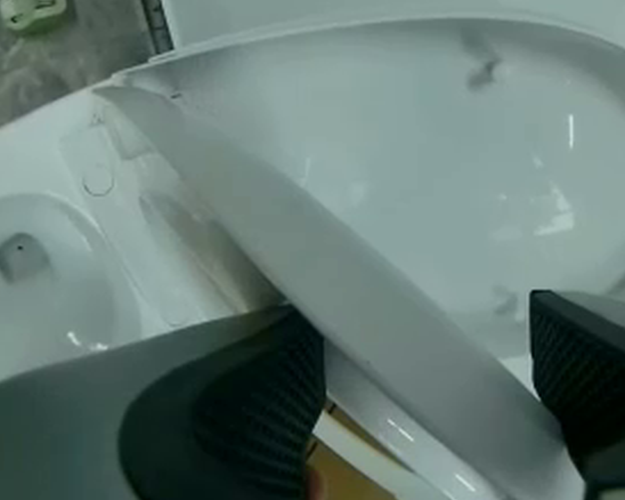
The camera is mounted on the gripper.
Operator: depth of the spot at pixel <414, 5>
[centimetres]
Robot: 33.5 centimetres
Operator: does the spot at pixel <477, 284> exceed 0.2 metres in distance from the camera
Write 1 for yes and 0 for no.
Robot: 1
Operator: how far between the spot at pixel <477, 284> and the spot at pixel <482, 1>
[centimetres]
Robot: 32.0 centimetres
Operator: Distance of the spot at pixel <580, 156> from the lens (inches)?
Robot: 8.0 inches
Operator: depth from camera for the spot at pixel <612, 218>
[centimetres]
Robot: 22.3 centimetres
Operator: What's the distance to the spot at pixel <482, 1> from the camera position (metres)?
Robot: 0.283 metres
